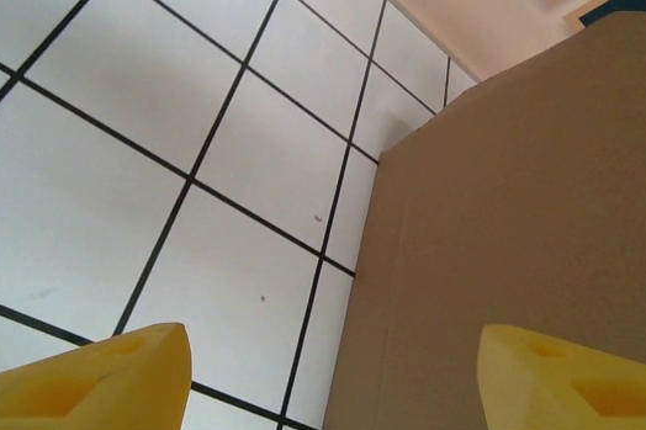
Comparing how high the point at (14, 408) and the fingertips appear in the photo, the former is lower.
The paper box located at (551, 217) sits 0.175 m from the gripper's fingertips.
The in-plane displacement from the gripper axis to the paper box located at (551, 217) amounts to 0.105 m right and 0.051 m down.
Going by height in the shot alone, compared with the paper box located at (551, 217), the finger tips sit lower.
